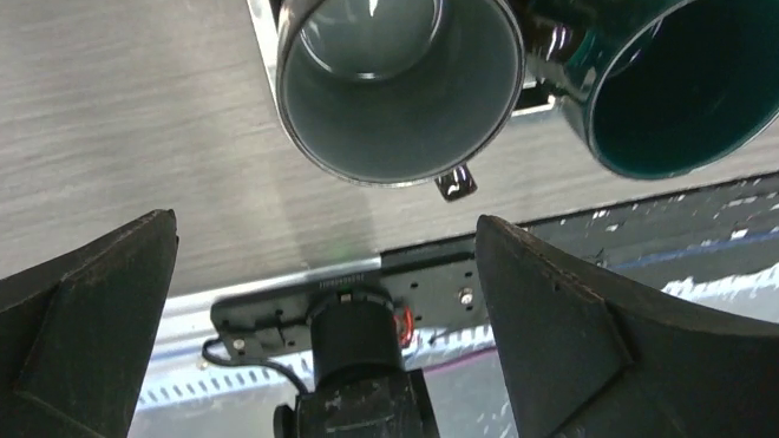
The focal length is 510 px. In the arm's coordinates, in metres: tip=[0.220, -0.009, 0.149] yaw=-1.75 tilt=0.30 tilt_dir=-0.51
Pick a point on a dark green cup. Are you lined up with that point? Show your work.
Dark green cup: at (668, 54)
Spot straight below the gripper: (310, 120)
Error right in the image: about 0.184 m
Error up in the image: about 0.000 m
Image right, in the arm's axes = (cos(yaw), sin(yaw)) = (cos(-1.75), sin(-1.75)) = (-0.178, -0.984)
Image up, in the arm's axes = (-sin(yaw), cos(yaw)) = (0.984, -0.178)
Move = error right * image right + error up * image up = 0.184 * (-0.178, -0.984) + 0.000 * (0.984, -0.178) = (-0.033, -0.181) m
New position = tip + move = (0.220, -0.009) + (-0.033, -0.181) = (0.187, -0.190) m
Length of the move = sqrt((-0.033)^2 + (-0.181)^2) = 0.184 m
Lined up (within 0.02 m)? 0.184 >= 0.02, so no
